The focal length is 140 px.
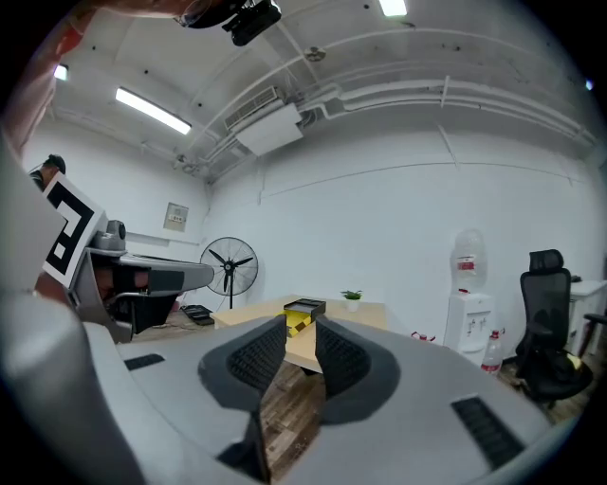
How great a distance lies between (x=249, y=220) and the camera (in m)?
2.149

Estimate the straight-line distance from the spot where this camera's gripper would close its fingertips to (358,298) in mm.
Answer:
1019

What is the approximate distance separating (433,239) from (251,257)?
1.994 m

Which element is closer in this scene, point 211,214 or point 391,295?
point 391,295

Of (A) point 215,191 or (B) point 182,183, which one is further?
(A) point 215,191

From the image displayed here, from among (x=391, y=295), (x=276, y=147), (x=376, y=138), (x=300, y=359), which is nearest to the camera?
(x=300, y=359)

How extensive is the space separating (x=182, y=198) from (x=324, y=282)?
322.0cm

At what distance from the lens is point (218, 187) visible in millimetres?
2892

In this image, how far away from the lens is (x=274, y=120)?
143.4cm

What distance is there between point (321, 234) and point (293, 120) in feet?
4.779

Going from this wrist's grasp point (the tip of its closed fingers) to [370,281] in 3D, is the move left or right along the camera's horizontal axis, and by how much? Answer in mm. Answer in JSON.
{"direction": "right", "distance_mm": 641}

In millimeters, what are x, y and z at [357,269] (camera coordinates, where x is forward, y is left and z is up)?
(1323, -526, -241)

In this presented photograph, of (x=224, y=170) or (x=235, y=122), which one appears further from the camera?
(x=224, y=170)

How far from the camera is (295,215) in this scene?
5.763 ft

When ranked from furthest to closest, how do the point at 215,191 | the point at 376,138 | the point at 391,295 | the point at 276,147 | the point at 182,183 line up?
the point at 215,191 > the point at 182,183 > the point at 276,147 > the point at 376,138 > the point at 391,295

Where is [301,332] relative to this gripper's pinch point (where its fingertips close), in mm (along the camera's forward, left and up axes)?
(537, 0, -384)

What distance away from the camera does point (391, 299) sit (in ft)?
3.705

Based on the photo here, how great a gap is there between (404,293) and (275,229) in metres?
1.616

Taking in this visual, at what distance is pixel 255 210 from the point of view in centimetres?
212.6

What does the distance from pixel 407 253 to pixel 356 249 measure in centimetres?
47.8

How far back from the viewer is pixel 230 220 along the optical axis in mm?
2401

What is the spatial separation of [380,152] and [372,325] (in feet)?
5.616

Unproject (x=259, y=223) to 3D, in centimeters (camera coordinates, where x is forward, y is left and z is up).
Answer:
(203.8, 63.1, 31.5)

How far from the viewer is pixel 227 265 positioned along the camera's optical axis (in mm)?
1663

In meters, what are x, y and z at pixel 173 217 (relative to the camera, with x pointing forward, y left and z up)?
(2.272, 2.587, 0.545)

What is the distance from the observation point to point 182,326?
63.06 inches

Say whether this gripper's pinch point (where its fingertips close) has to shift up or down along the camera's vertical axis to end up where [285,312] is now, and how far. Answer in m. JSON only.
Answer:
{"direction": "down", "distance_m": 0.379}
